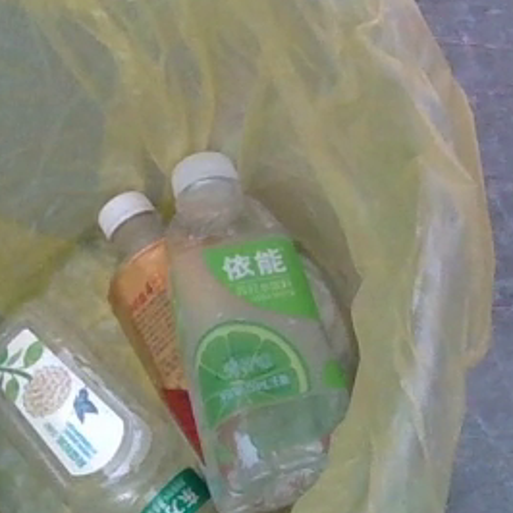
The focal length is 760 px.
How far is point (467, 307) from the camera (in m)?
0.15
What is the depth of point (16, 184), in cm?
36.7
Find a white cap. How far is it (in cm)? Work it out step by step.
Position in the image: (126, 205)
Endpoints: (98, 225), (146, 196)
Apparent size = sqrt((146 - 98)**2 + (225 - 196)**2) = 56 px
Physical size ~ 3.0 cm
Distance = focal length * physical size / apparent size = 760 * 3.0 / 56 = 40.7 cm
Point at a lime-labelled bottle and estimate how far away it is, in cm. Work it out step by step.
Position in the image: (267, 377)
Endpoints: (182, 345), (318, 317)
Apparent size = sqrt((318 - 182)**2 + (345 - 317)**2) = 139 px
Physical size ~ 5.5 cm
Distance = focal length * physical size / apparent size = 760 * 5.5 / 139 = 30.1 cm
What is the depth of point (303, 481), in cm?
27.8
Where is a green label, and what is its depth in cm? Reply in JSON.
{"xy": [186, 492], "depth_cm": 34.9}
